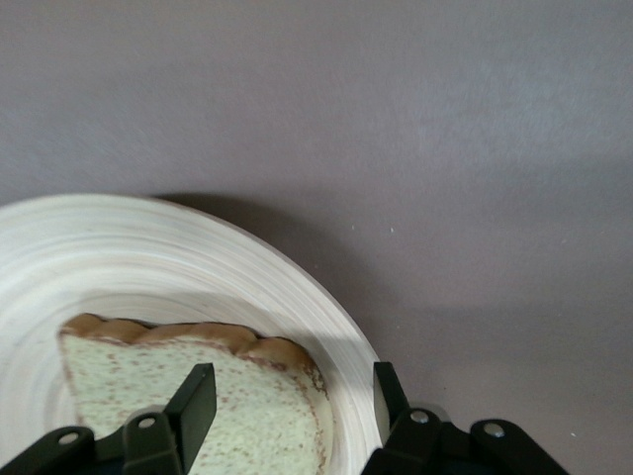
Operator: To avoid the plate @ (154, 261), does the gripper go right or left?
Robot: right
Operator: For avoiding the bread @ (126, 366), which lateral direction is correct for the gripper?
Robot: right
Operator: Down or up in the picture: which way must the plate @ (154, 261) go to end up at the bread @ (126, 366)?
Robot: down
